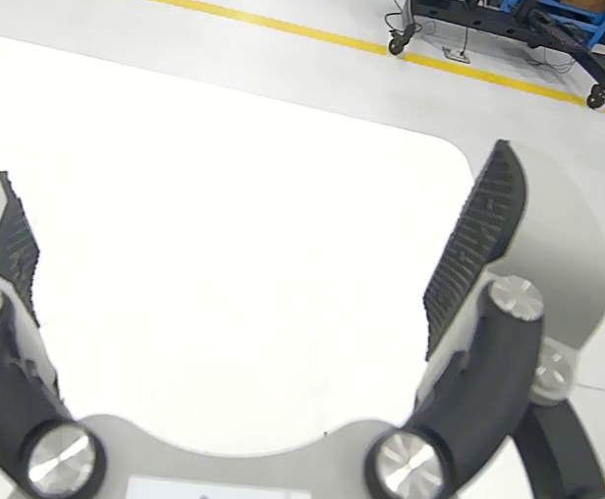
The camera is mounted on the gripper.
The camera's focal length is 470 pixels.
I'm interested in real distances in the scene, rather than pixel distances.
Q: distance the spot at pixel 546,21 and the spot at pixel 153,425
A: Estimated: 2694 millimetres.
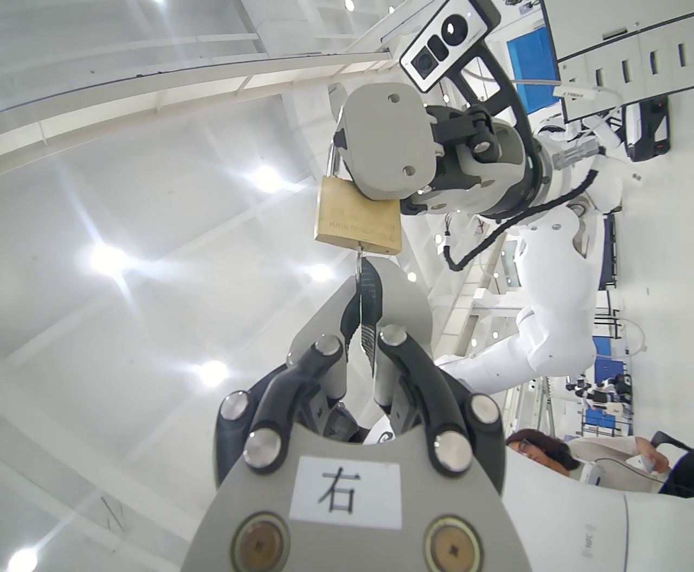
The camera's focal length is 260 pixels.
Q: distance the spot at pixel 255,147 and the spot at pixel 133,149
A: Estimated: 1303 millimetres.
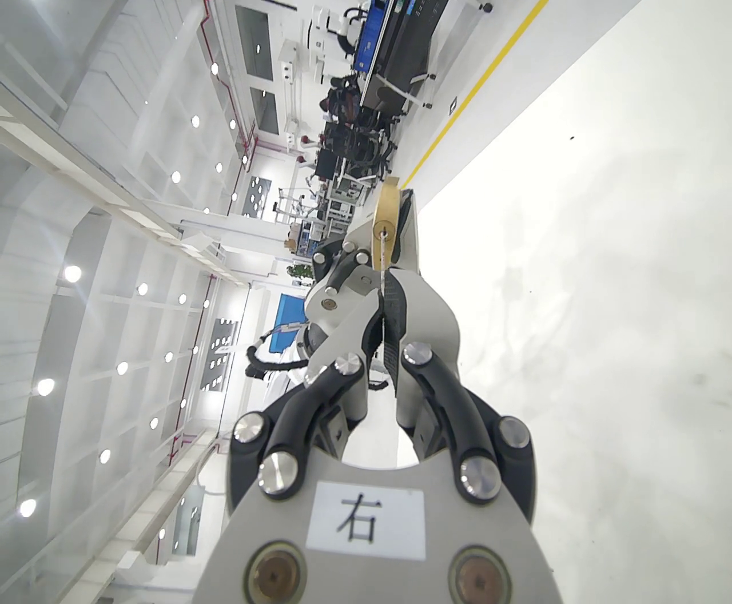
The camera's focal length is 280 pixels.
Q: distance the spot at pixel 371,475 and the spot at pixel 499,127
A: Estimated: 2025 millimetres.
